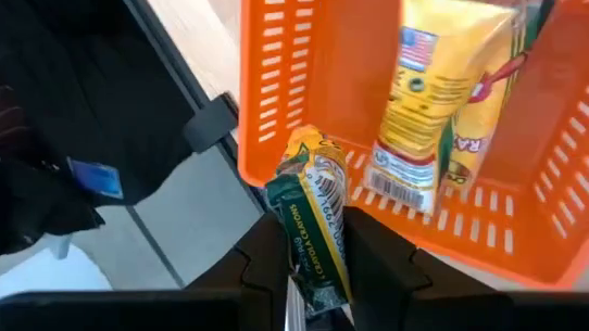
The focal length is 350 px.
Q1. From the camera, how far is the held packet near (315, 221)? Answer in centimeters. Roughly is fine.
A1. 8 centimetres

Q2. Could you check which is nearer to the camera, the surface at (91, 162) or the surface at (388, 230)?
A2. The surface at (388, 230)

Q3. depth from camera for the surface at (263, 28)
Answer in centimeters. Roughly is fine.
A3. 16 centimetres

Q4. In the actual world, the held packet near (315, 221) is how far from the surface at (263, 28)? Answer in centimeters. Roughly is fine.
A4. 11 centimetres

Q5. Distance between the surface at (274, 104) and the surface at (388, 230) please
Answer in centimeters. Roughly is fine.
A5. 12 centimetres

